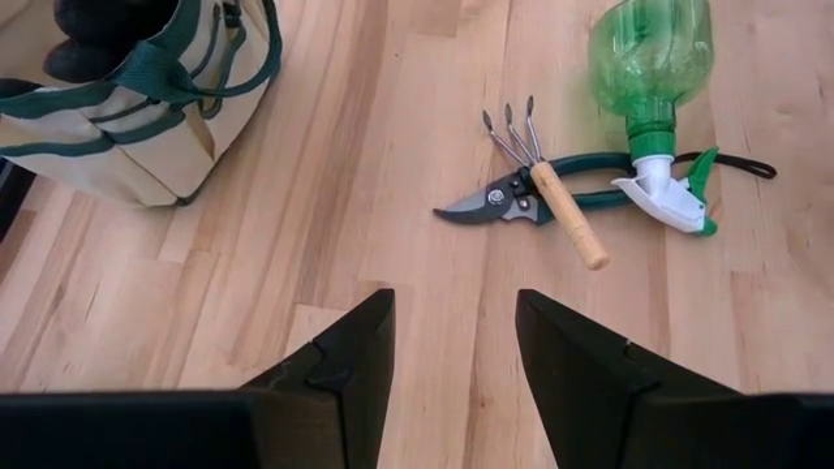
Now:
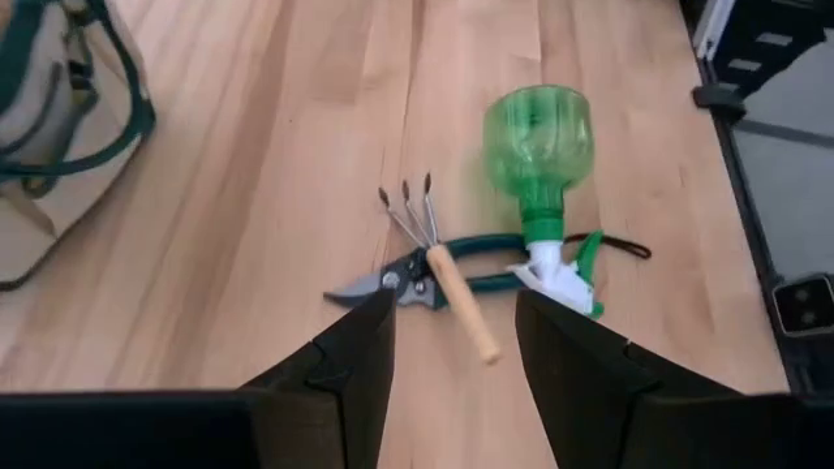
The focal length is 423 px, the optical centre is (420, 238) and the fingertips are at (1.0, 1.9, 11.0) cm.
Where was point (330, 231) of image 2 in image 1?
[437, 153]
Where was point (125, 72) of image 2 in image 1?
[264, 11]
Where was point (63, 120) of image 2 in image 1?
[222, 53]
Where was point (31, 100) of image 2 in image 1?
[204, 35]
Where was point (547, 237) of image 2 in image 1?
[657, 151]
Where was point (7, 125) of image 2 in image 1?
[190, 54]
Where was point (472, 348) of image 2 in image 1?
[578, 255]
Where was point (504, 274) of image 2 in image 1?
[610, 190]
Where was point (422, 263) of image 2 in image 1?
[526, 180]
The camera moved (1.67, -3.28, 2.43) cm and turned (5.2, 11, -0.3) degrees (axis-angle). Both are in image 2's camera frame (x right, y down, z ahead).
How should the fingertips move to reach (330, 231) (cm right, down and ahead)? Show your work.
Match in image 1: (437, 153)
Lens distortion: small
Without the rotation = (437, 153) rotated by (-5.2, -11, 0.3) degrees = (356, 192)
Shift in y = 192 − 231 = -39 px
Pixels from centre = 192 − 238 = -46 px
Depth = (focal length × move down − pixels from centre × move ahead) ÷ shift = (423 × (-3.28) − (-46) × 2.43) ÷ (-39) = (-1387.44 − (-111.78)) ÷ (-39) = -1275.66 ÷ (-39) = 32.7 cm
Right of the camera = (x − centre x) × depth ÷ focal length = (330 − 420) × 32.7 ÷ 423 = -7.0 cm
Down from the camera = (y − centre y) × depth ÷ focal length = (231 − 238) × 32.7 ÷ 423 = -0.5 cm
Offset = (right, down, depth) − fingertips = (-7.0, -0.5, 32.7) − (1.0, 1.9, 11.0) = (-8.0, -2.4, 21.7) cm
Would the fingertips close on that exact spot? no
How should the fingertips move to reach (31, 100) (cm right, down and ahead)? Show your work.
Match in image 1: (204, 35)
Lens distortion: small
Without the rotation = (204, 35) rotated by (-5.2, -11, 0.3) degrees = (102, 57)
Shift in x = 102 − 31 = 71 px
Pixels from centre = 102 − 420 = -318 px
Depth = (focal length × move right − pixels from centre × move ahead) ÷ shift = (423 × 1.67 − (-318) × 2.43) ÷ 71 = (706.41 − (-772.74)) ÷ 71 = 1479.15 ÷ 71 = 20.8 cm
Right of the camera ≈ -19.4 cm
Down from the camera ≈ -6.8 cm
Offset = (right, down, depth) − fingertips = (-19.4, -6.8, 20.8) − (1.0, 1.9, 11.0) = (-20.4, -8.7, 9.8) cm
Would the fingertips close on that exact spot? no
